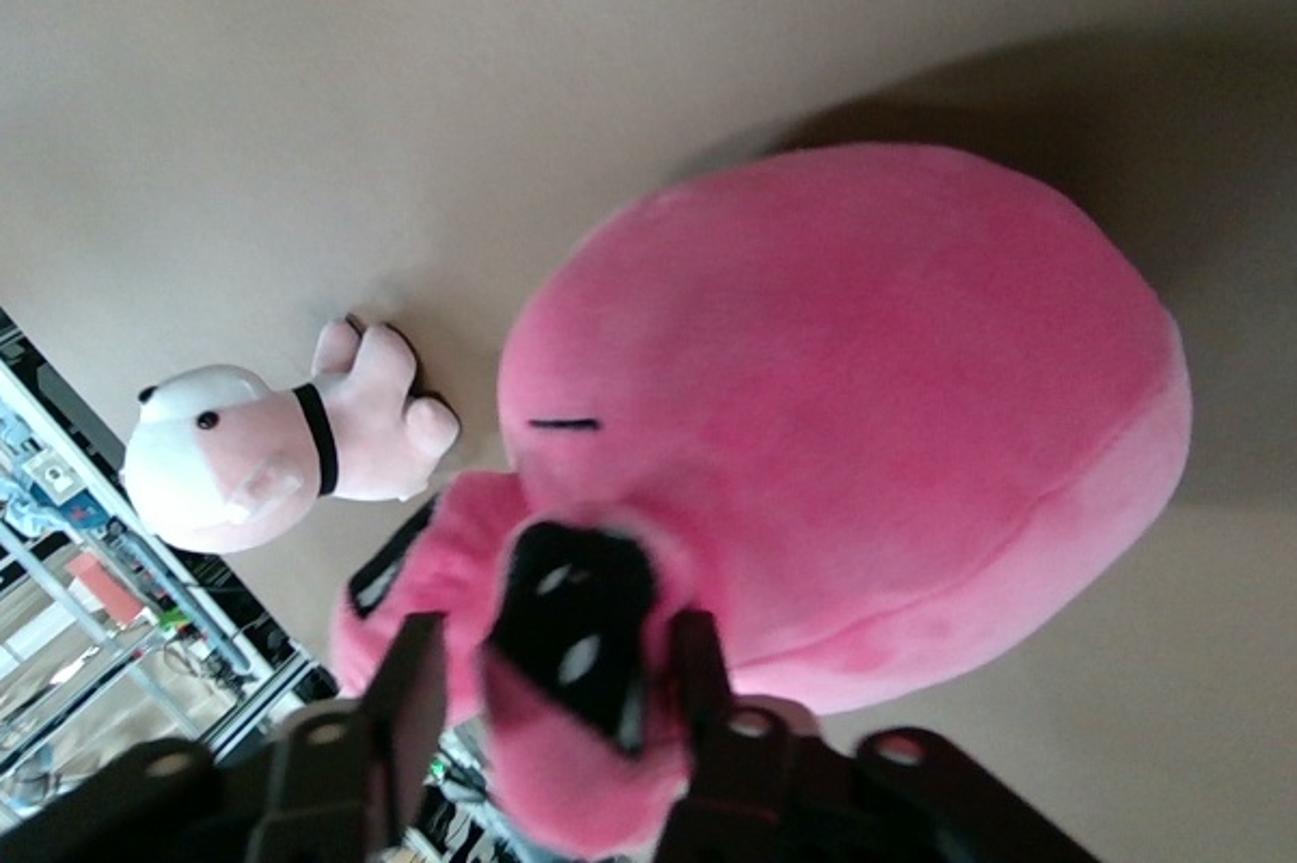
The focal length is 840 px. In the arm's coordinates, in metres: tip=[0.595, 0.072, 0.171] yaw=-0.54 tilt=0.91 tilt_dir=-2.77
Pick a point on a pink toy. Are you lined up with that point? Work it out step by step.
Pink toy: at (862, 387)
Spot straight below the gripper: (915, 223)
Offset right in the image ≈ 0.024 m, after correcting for the viewing angle (in raw pixels, the point is left of the landing spot)
Offset up in the image ≈ 0.035 m, after correcting for the viewing angle (in raw pixels, the point is below the landing spot)
Image right, in the arm's axes = (cos(yaw), sin(yaw)) = (cos(-0.54), sin(-0.54)) = (0.858, -0.514)
Image up, in the arm's axes = (-sin(yaw), cos(yaw)) = (0.514, 0.858)
Move = offset right × image right + offset up × image up = 0.024 × (0.858, -0.514) + 0.035 × (0.514, 0.858) = (0.039, 0.018) m
Goal = tip + move = (0.595, 0.072) + (0.039, 0.018) = (0.634, 0.090) m
Distance to move = √(0.039² + 0.018²) = 0.043 m
Lined up (within 0.02 m)? 0.043 ≥ 0.02, so no
